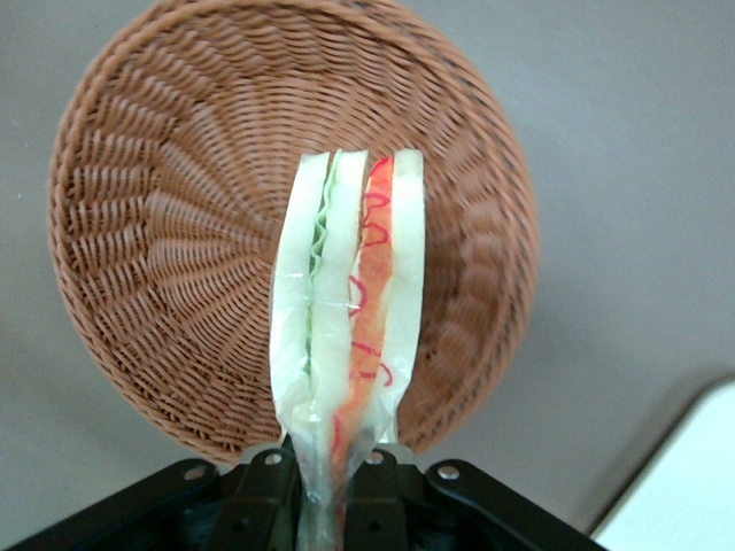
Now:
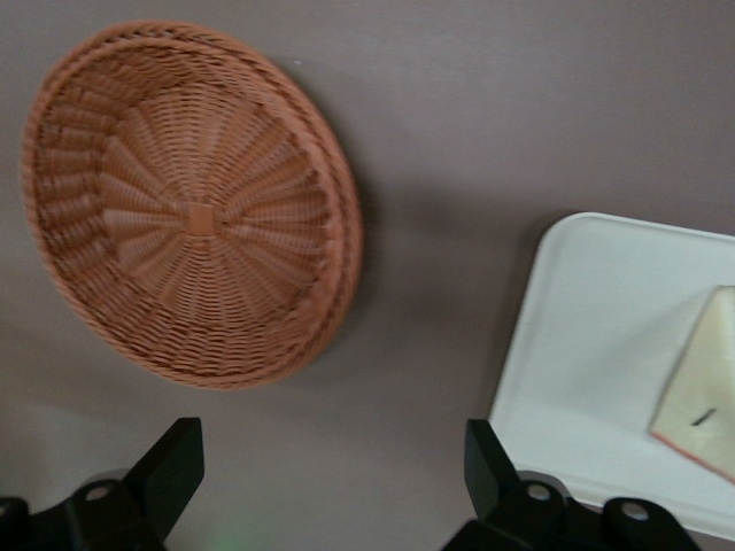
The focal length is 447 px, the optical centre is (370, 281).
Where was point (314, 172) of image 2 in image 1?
[461, 236]
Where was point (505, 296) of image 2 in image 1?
[629, 445]
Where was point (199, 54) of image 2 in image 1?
[393, 47]
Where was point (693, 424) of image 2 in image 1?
out of view
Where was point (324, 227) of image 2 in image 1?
[446, 306]
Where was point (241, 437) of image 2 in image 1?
hidden
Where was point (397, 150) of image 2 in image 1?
[568, 241]
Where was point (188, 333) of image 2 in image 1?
[212, 379]
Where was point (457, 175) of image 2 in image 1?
[629, 292]
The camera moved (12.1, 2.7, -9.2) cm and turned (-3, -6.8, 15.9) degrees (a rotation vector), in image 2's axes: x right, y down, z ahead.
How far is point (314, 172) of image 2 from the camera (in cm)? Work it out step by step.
Match in image 1: (461, 236)
Lens distortion: small
Corrected for the turn = (461, 236) rotated by (3, 6.8, -15.9) degrees = (498, 179)
Disparity in x = 498 - 314 = 184 px
Pixels from centre = 498 - 370 = 128 px
Depth = (focal length * move right - pixels from centre * move ahead) / disparity = (447 * 12.1 - 128 * (-9.2)) / 184 = (5408.7 - (-1177.6)) / 184 = 6586.3 / 184 = 35.8 cm
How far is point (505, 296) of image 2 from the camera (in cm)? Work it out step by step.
Match in image 1: (629, 445)
Lens distortion: small
Corrected for the turn = (629, 445) rotated by (3, 6.8, -15.9) degrees = (736, 342)
Disparity in x = 736 - 505 = 231 px
Pixels from centre = 736 - 370 = 366 px
Depth = (focal length * move right - pixels from centre * move ahead) / disparity = (447 * 12.1 - 366 * (-9.2)) / 231 = (5408.7 - (-3367.2)) / 231 = 8775.9 / 231 = 38.0 cm
